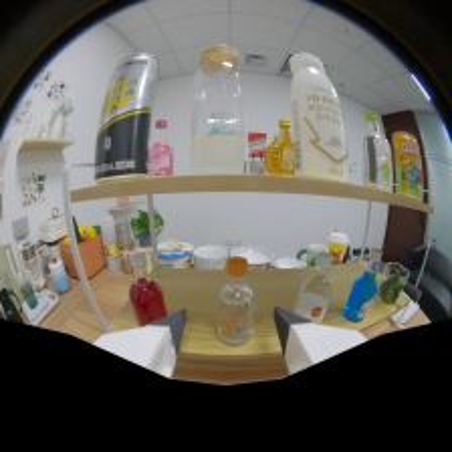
<question>Hey, how wide's the small bottle at (235, 315), in cm?</question>
<answer>3.2 cm</answer>
<question>Which is the more faraway one, the black-and-white can at (126, 118) or the small bottle at (235, 315)?</question>
<answer>The small bottle</answer>
<question>Tell me how far into the scene the white jug at (317, 120) sits, measured from the camera. Measure in cm.</question>
<answer>10.9 cm</answer>
